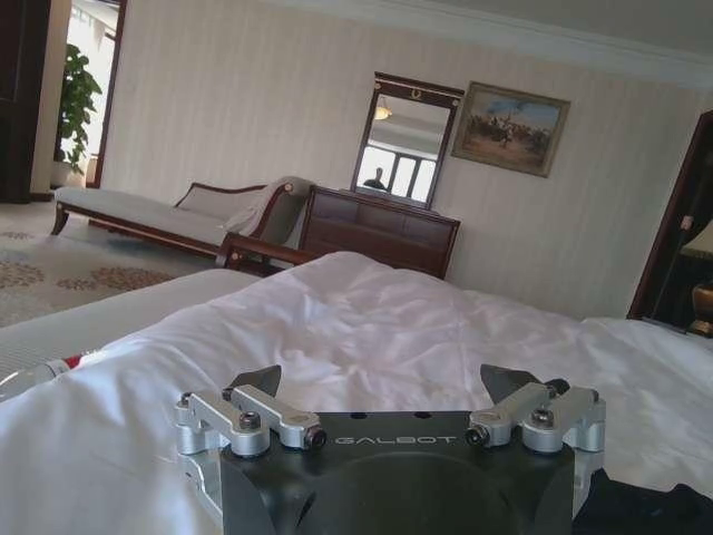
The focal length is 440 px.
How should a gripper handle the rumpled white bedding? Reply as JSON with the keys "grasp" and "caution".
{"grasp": "pinch a raised fold or an edge of the fabric", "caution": "pull slowly so the fabric does not snag or tear"}
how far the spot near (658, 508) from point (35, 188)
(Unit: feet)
approximately 17.2 ft
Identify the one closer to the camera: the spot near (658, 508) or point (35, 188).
the spot near (658, 508)
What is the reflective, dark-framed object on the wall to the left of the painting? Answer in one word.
Mirror
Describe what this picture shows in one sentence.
A gripper is held over a bed with rumpled white bedding in a room with a chaise longue, a dark wooden cabinet, a mirror and a framed painting.
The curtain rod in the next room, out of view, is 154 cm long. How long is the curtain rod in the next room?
The curtain rod is 154 cm long.
